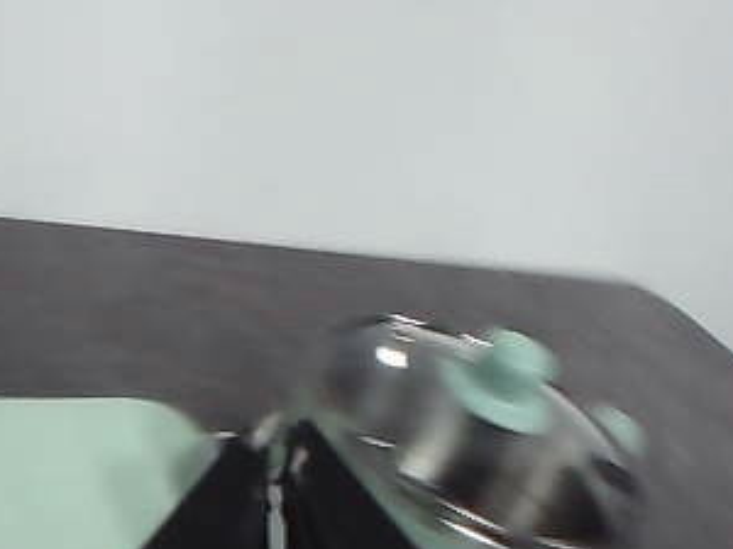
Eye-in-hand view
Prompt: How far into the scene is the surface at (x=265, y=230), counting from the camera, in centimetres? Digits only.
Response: 92.5

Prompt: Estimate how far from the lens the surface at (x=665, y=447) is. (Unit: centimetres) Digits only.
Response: 89.7

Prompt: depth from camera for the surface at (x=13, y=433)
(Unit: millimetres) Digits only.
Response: 458

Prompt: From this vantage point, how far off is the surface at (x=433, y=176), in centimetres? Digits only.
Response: 98.4

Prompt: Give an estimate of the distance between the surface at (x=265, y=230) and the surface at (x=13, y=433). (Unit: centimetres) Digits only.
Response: 48.3

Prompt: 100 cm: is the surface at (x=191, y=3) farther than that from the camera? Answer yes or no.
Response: No.

